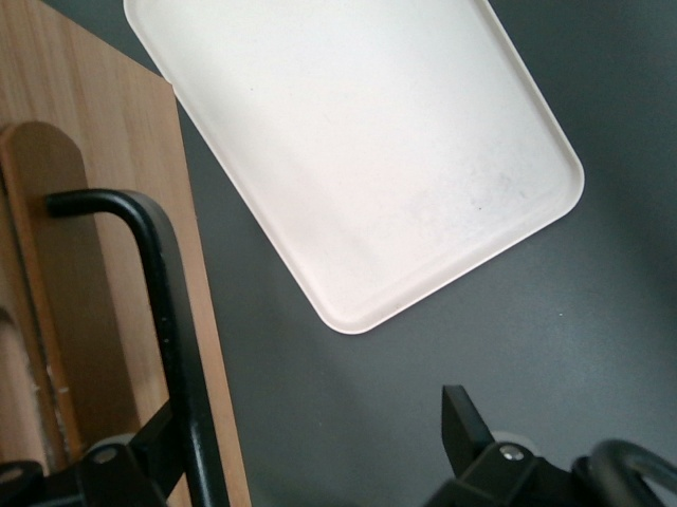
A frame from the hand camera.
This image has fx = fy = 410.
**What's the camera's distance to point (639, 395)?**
389mm

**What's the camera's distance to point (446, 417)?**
126mm

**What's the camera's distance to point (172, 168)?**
235mm

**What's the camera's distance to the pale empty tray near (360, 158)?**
371mm

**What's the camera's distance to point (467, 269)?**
380mm

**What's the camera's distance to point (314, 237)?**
385mm

